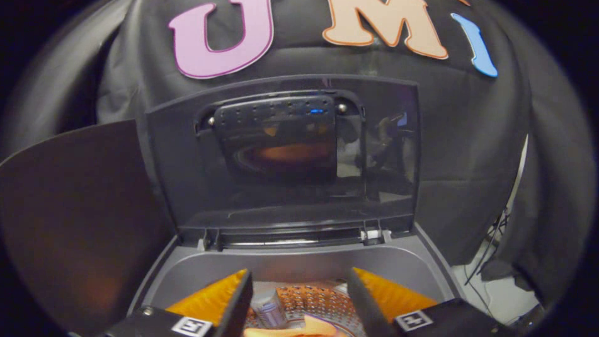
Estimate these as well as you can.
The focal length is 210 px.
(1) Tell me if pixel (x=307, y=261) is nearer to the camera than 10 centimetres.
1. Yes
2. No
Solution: 2
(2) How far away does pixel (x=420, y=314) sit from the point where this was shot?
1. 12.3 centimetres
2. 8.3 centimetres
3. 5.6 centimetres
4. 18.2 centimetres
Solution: 3
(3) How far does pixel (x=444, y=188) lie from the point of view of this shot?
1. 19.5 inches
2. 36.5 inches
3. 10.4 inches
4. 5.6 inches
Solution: 1
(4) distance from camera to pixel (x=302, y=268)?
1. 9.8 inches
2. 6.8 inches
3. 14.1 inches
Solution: 1
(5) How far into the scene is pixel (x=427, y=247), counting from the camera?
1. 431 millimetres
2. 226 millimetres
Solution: 2
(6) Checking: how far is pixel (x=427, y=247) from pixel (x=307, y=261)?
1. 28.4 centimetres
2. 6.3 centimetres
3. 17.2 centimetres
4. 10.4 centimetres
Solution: 3
